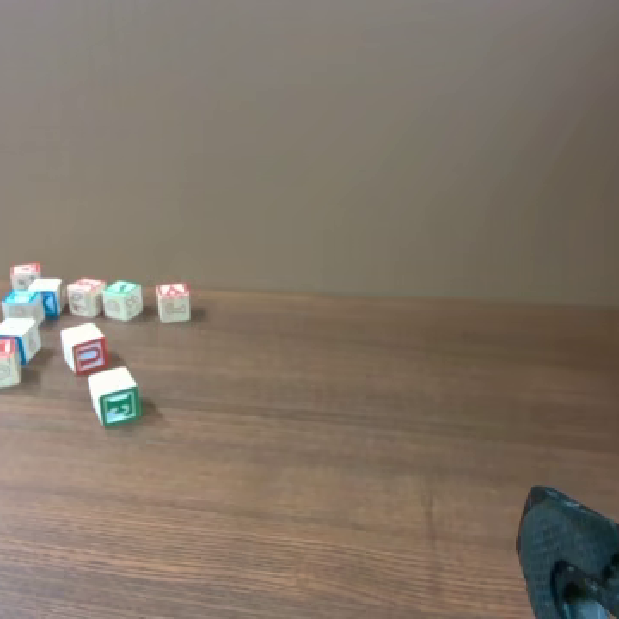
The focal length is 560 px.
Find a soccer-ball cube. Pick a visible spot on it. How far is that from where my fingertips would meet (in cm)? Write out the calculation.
Where the fingertips would meet: at (249, 513), depth ≈ 9.5 cm
Soccer-ball cube: at (112, 387), depth ≈ 41.2 cm
Forward = object depth - fingertip depth = 41.2 - 9.5 = 31.7 cm
Right of the fingertips ≈ -10.2 cm
Down from the fingertips ≈ 2.4 cm
Straight-line distance = sqrt(forward^2 + right^2 + down^2) = sqrt(31.7^2 + (-10.2)^2 + 2.4^2) = 33.4 cm
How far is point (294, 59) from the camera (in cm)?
53.0
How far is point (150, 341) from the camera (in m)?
0.534
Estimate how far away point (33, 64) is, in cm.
56.1
